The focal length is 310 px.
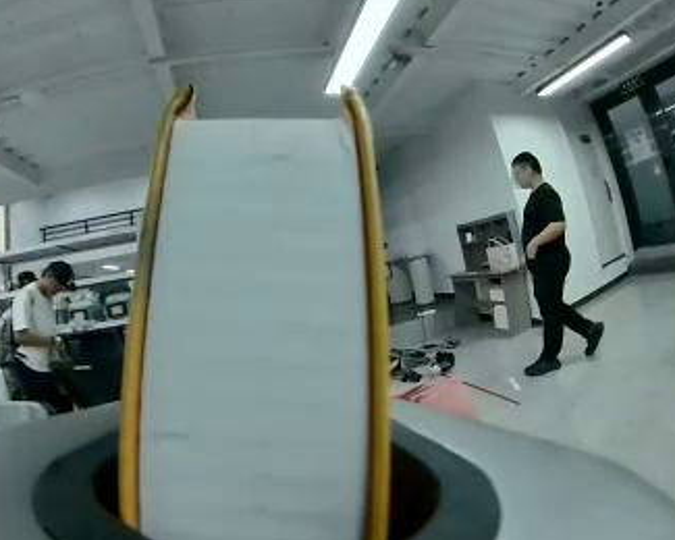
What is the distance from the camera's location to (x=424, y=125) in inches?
163.06

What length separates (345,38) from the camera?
163.1 cm

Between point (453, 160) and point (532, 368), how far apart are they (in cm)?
262.8

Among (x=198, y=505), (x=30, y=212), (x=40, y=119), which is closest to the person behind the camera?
(x=198, y=505)

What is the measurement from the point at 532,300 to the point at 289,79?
338.6 cm

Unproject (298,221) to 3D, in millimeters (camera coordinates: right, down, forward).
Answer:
(-10, -12, 76)

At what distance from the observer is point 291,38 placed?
197.3 centimetres

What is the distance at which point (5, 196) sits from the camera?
224.9 centimetres

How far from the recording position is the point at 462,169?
3.801 meters

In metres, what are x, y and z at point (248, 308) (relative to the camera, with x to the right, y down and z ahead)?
(-0.020, 0.009, 0.069)

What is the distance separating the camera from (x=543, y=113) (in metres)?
3.525

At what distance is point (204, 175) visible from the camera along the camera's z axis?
6.9 cm

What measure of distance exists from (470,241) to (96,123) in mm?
4390

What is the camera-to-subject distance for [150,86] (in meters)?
1.915

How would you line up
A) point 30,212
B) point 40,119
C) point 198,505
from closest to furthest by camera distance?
1. point 198,505
2. point 40,119
3. point 30,212

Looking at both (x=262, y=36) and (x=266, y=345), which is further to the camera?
(x=262, y=36)

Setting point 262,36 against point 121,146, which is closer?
point 262,36

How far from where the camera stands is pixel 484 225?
3.703 meters

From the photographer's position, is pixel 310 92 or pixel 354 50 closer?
pixel 354 50

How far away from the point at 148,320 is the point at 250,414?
31 millimetres

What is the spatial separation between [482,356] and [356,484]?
335.2cm

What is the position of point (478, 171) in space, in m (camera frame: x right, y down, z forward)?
(1.723, -1.133, 3.595)

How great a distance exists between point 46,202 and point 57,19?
11.162 feet
